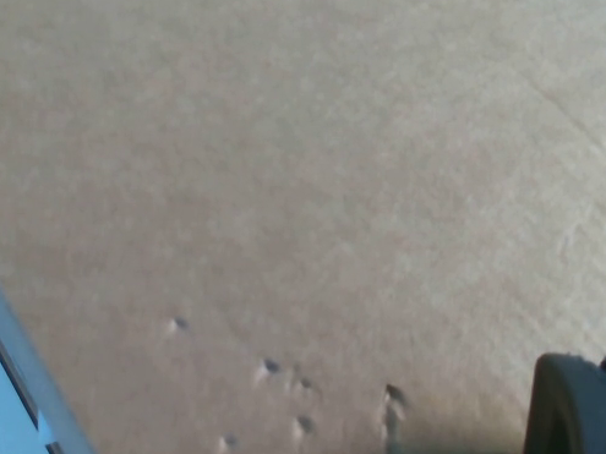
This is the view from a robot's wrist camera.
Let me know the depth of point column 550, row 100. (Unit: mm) 159 millimeters
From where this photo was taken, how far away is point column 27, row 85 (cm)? 15 centimeters
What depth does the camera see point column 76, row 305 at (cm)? 13 centimeters
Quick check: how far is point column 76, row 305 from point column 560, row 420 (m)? 0.08 meters
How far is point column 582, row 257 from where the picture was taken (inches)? 5 inches
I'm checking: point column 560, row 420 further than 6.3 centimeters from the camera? Yes
